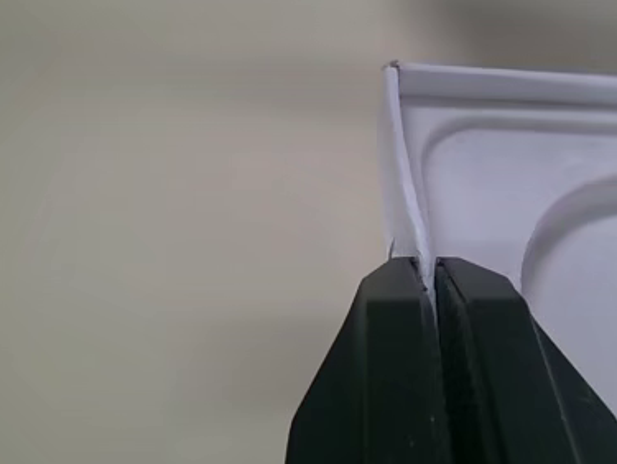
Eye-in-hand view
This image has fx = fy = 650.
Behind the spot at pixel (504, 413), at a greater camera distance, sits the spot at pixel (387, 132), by 5.7 centimetres.
